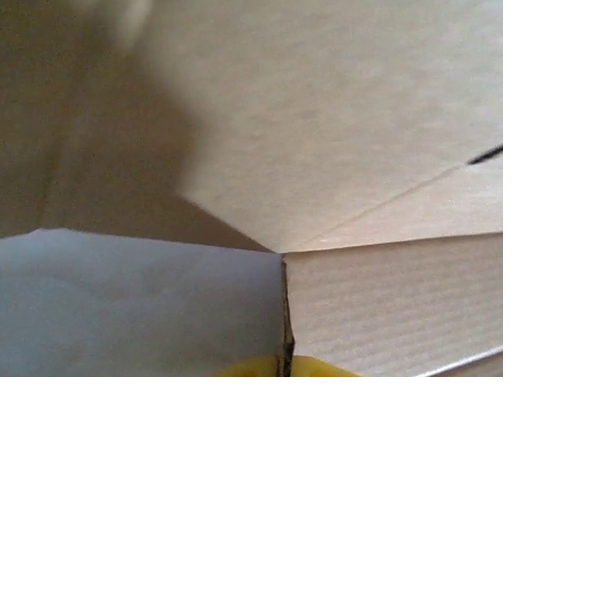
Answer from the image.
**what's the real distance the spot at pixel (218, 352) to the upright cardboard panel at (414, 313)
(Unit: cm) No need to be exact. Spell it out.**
Seven centimetres

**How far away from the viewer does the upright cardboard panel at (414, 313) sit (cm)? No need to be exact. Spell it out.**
Fifteen centimetres

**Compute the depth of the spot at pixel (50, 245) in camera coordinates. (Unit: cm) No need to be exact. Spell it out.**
Eleven centimetres

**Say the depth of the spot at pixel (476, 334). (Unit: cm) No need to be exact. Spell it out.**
Sixteen centimetres

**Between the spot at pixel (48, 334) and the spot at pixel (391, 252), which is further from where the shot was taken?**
The spot at pixel (391, 252)

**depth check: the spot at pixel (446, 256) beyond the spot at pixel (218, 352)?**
Yes

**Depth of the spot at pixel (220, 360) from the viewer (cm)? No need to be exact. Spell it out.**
Twelve centimetres

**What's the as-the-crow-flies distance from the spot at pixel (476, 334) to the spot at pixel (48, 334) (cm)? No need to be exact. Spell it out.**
Fifteen centimetres

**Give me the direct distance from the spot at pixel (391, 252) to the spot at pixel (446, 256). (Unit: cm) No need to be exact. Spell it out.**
Three centimetres

